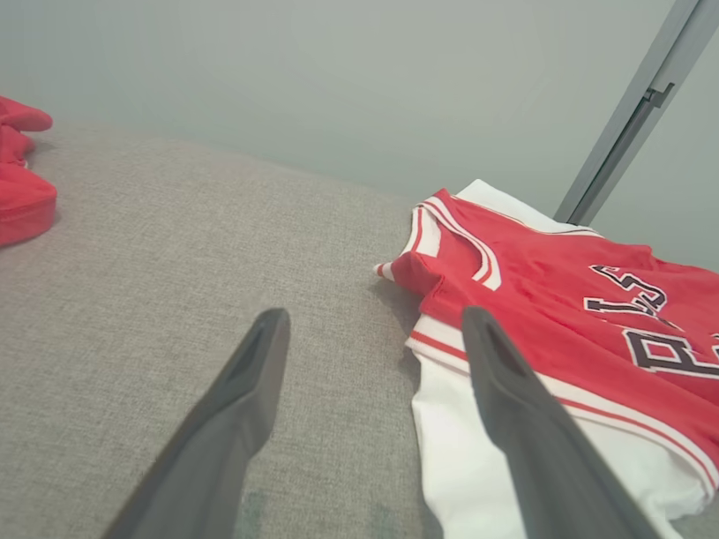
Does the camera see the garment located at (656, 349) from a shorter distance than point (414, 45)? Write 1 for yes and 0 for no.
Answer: 1
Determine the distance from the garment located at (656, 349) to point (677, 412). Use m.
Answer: ~0.048 m
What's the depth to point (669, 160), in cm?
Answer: ~63.2 cm
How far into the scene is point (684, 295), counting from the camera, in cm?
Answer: ~33.5 cm
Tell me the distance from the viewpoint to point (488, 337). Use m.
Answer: ~0.091 m
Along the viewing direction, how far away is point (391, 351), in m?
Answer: ~0.218 m
